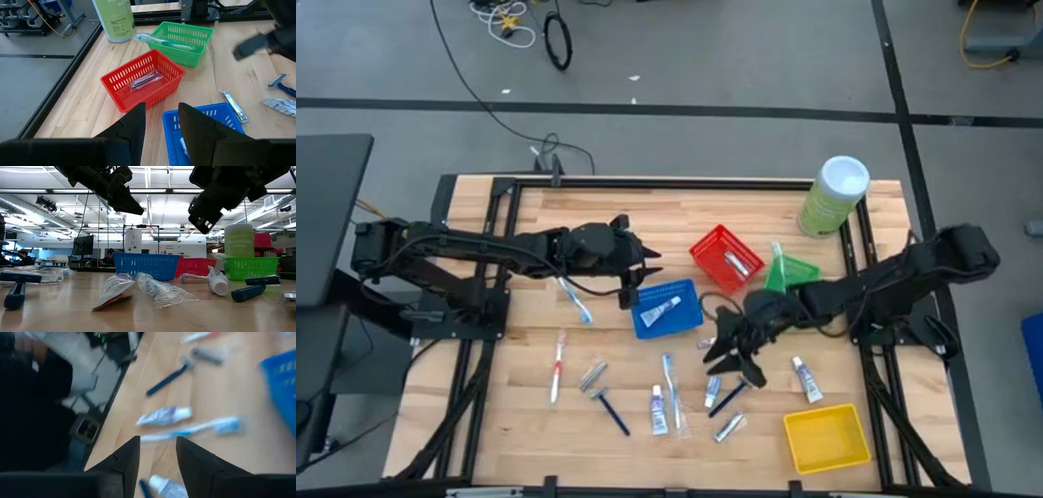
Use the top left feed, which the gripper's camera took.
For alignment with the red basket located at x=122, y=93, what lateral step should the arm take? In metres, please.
Left: 0.075 metres.
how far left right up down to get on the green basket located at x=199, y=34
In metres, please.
Right: 0.127 metres, then up: 0.045 metres.
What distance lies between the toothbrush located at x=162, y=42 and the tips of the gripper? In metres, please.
0.309 metres.
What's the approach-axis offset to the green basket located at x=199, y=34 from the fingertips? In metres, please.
0.340 metres.
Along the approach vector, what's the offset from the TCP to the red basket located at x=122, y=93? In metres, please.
0.235 metres.
